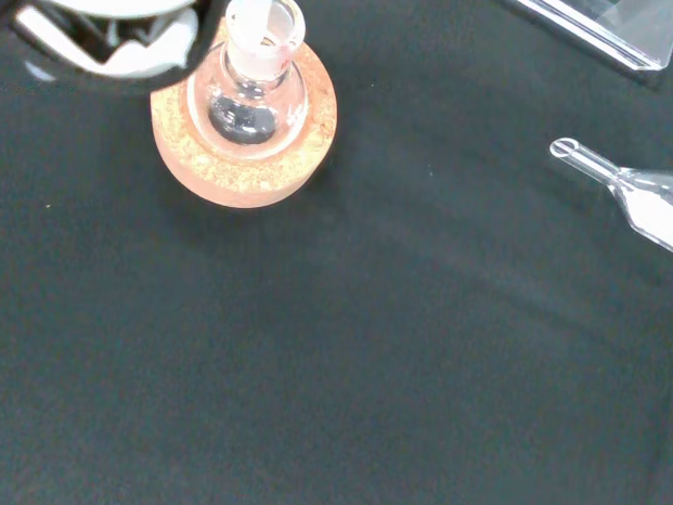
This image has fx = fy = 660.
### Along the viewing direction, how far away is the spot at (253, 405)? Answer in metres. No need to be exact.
0.29 metres

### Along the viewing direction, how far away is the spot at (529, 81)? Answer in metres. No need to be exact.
0.36 metres

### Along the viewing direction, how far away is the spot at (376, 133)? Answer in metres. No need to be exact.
0.33 metres

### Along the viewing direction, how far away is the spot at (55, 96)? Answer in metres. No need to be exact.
0.29 metres

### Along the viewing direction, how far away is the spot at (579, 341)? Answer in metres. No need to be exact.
0.34 metres

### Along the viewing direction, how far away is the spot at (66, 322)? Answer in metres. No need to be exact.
0.28 metres

